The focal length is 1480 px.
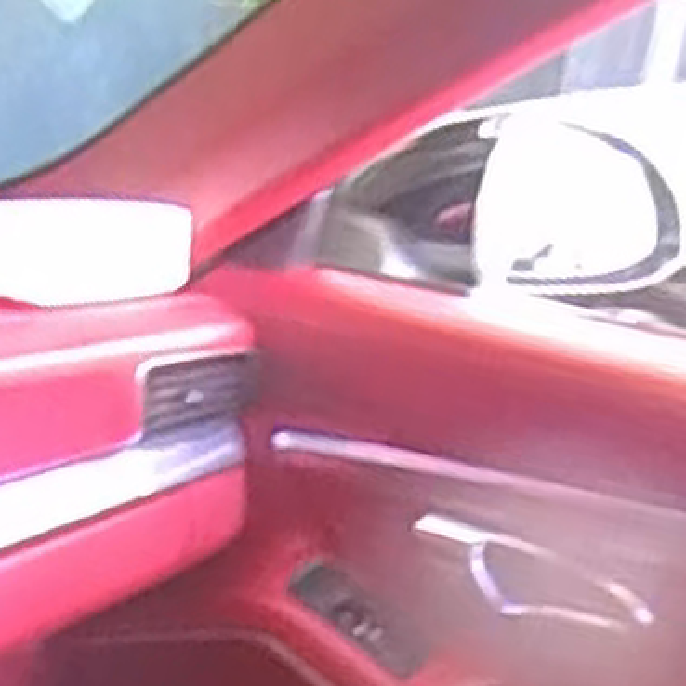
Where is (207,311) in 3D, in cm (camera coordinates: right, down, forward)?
(-8.8, -2.0, 96.2)

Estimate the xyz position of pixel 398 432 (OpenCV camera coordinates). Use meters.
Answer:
(0.039, 0.063, 1.050)

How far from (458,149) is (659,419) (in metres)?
0.248

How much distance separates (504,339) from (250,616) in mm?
262

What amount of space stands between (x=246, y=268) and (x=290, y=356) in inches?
2.74

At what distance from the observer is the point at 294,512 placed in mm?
1026

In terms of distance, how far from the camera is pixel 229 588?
3.422 feet

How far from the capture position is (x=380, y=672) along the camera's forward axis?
0.981 meters

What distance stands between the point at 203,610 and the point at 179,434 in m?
0.149

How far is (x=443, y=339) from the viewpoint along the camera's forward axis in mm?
1050

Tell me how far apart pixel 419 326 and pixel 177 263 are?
19.0 cm

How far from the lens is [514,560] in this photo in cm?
94.0

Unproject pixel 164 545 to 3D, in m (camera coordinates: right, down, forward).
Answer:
(-0.115, 0.131, 0.953)

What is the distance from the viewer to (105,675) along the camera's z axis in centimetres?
109.3

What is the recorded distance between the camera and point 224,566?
1.046 m

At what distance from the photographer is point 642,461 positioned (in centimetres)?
104.3

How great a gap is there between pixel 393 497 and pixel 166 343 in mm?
201

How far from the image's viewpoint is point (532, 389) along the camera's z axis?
1.050 m
